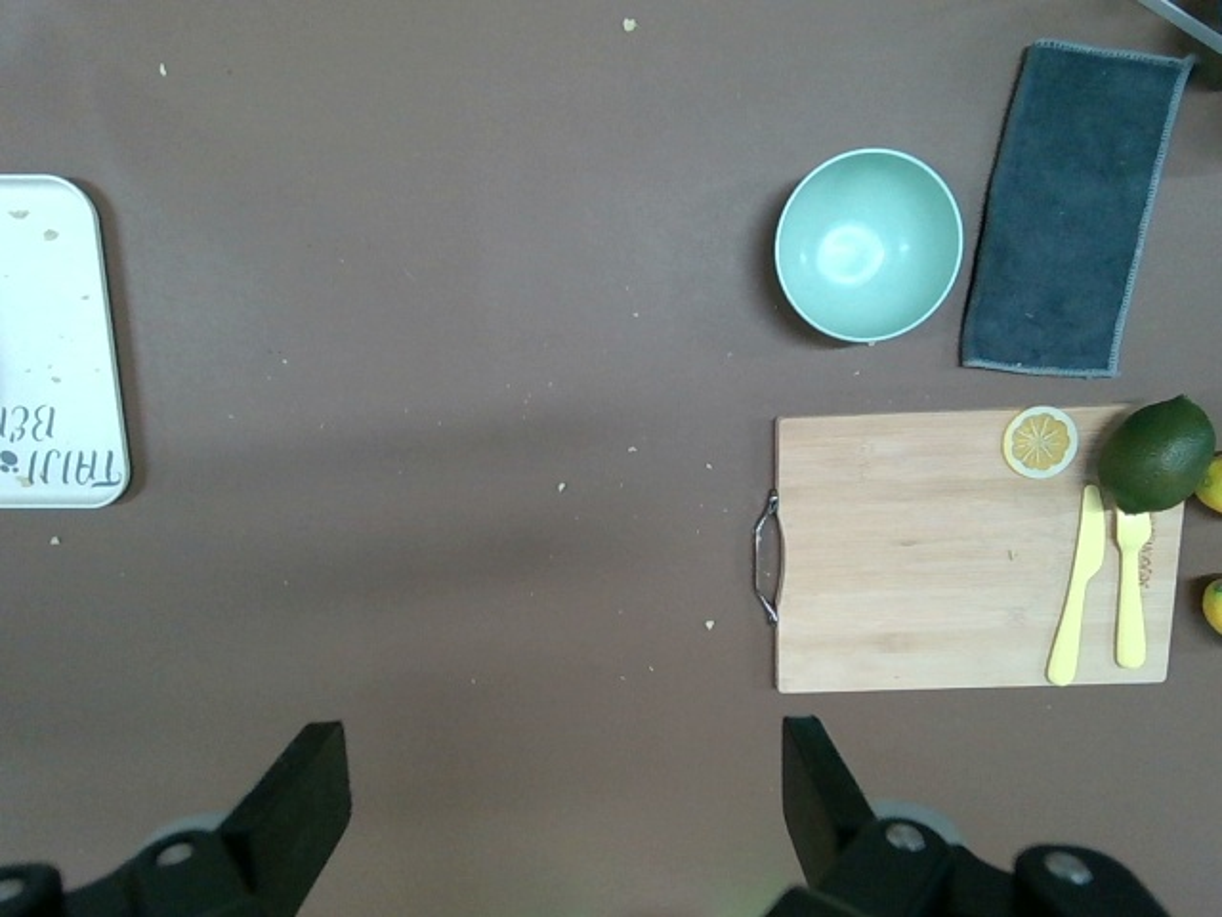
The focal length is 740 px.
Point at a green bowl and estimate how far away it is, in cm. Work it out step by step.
Position in the image: (871, 224)
Opposite edges: (869, 149), (869, 341)
Size in the image = 341 - 149 = 192 px
True size: about 13.5 cm
Depth = focal length * true size / size in the image = 740 * 13.5 / 192 = 52.0 cm
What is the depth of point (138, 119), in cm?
56.9
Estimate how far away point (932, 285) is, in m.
0.54
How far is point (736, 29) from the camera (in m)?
0.55
